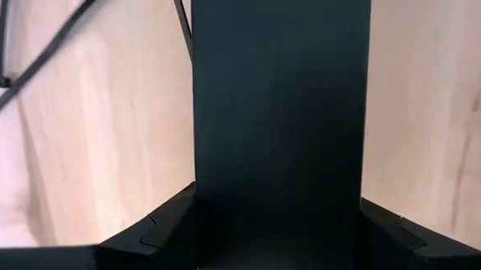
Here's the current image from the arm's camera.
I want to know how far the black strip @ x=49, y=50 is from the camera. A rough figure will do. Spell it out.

Seventeen centimetres

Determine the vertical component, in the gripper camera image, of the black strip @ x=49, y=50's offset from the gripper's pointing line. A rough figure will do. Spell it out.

Up: six centimetres

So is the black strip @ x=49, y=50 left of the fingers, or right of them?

Left

